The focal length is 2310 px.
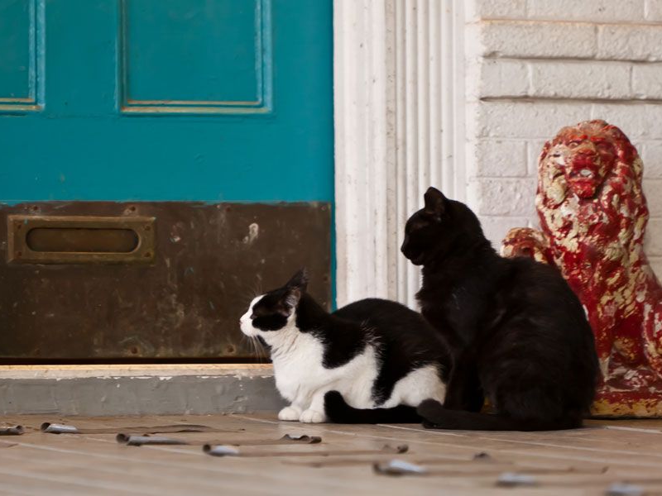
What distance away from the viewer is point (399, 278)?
742 cm

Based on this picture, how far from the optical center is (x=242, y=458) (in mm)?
4501

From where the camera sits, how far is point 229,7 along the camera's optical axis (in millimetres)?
7489

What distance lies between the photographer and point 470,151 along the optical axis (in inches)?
289

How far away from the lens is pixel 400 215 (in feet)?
24.2

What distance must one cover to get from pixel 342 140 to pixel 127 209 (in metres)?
0.74

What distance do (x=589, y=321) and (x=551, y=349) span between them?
939 mm

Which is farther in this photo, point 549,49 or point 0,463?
point 549,49

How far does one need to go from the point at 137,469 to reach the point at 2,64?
3315 millimetres

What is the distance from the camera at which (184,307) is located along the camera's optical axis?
24.7 feet

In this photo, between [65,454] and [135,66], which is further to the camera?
[135,66]

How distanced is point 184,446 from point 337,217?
8.79 feet

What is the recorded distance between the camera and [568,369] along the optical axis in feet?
19.3

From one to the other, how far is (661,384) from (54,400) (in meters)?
1.81

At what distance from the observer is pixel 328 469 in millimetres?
4170

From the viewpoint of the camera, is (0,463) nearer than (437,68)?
Yes

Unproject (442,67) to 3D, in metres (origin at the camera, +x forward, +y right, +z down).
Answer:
(7.41, 0.36, -0.58)

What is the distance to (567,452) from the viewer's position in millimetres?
4753

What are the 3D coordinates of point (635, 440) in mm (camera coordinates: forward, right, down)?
(5422, 714, 452)

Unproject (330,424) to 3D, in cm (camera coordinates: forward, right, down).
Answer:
(638, 0, 49)

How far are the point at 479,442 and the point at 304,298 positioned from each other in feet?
5.34
